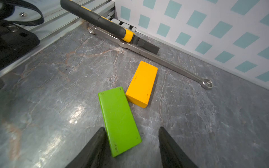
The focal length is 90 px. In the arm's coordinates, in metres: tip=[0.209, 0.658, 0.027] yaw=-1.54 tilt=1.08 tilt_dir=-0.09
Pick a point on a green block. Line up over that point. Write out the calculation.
Green block: at (118, 120)
Where the gripper would land: (133, 135)
Error right in the image ≈ -0.016 m
Error up in the image ≈ 0.011 m
Image right, in the arm's axes = (cos(yaw), sin(yaw)) = (cos(-1.54), sin(-1.54)) = (0.031, -1.000)
Image up, in the arm's axes = (-sin(yaw), cos(yaw)) = (1.000, 0.031)
Move = error right × image right + error up × image up = -0.016 × (0.031, -1.000) + 0.011 × (1.000, 0.031) = (0.011, 0.016) m
New position = tip + move = (0.209, 0.658) + (0.011, 0.016) = (0.220, 0.674) m
Distance to move = √(0.011² + 0.016²) = 0.019 m
Already lined up (within 0.02 m)? 0.019 < 0.02, so yes
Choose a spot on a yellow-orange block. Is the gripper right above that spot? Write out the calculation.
Yellow-orange block: at (141, 84)
Where the gripper would land: (133, 135)
Error right in the image ≈ 0.011 m
Error up in the image ≈ 0.056 m
Image right, in the arm's axes = (cos(yaw), sin(yaw)) = (cos(-1.54), sin(-1.54)) = (0.031, -1.000)
Image up, in the arm's axes = (-sin(yaw), cos(yaw)) = (1.000, 0.031)
Move = error right × image right + error up × image up = 0.011 × (0.031, -1.000) + 0.056 × (1.000, 0.031) = (0.056, -0.009) m
New position = tip + move = (0.209, 0.658) + (0.056, -0.009) = (0.265, 0.649) m
Distance to move = √(0.056² + (-0.009)²) = 0.057 m
Lined up (within 0.02 m)? 0.057 ≥ 0.02, so no
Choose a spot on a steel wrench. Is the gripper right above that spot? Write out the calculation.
Steel wrench: at (167, 64)
Where the gripper would land: (133, 135)
Error right in the image ≈ 0.060 m
Error up in the image ≈ 0.104 m
Image right, in the arm's axes = (cos(yaw), sin(yaw)) = (cos(-1.54), sin(-1.54)) = (0.031, -1.000)
Image up, in the arm's axes = (-sin(yaw), cos(yaw)) = (1.000, 0.031)
Move = error right × image right + error up × image up = 0.060 × (0.031, -1.000) + 0.104 × (1.000, 0.031) = (0.106, -0.057) m
New position = tip + move = (0.209, 0.658) + (0.106, -0.057) = (0.315, 0.601) m
Distance to move = √(0.106² + (-0.057)²) = 0.120 m
Lined up (within 0.02 m)? 0.120 ≥ 0.02, so no
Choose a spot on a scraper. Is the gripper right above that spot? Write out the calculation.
Scraper: at (101, 22)
Where the gripper would land: (133, 135)
Error right in the image ≈ -0.057 m
Error up in the image ≈ 0.145 m
Image right, in the arm's axes = (cos(yaw), sin(yaw)) = (cos(-1.54), sin(-1.54)) = (0.031, -1.000)
Image up, in the arm's axes = (-sin(yaw), cos(yaw)) = (1.000, 0.031)
Move = error right × image right + error up × image up = -0.057 × (0.031, -1.000) + 0.145 × (1.000, 0.031) = (0.143, 0.061) m
New position = tip + move = (0.209, 0.658) + (0.143, 0.061) = (0.352, 0.719) m
Distance to move = √(0.143² + 0.061²) = 0.155 m
Lined up (within 0.02 m)? 0.155 ≥ 0.02, so no
